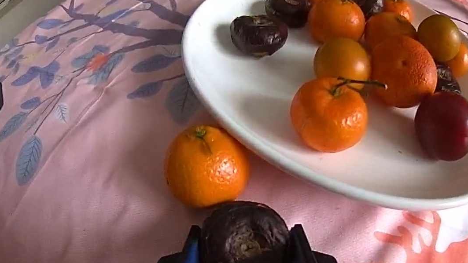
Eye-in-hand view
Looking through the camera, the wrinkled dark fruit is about 10 cm away.
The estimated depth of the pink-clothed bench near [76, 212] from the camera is 13 cm.
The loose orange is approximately 4 cm in width.
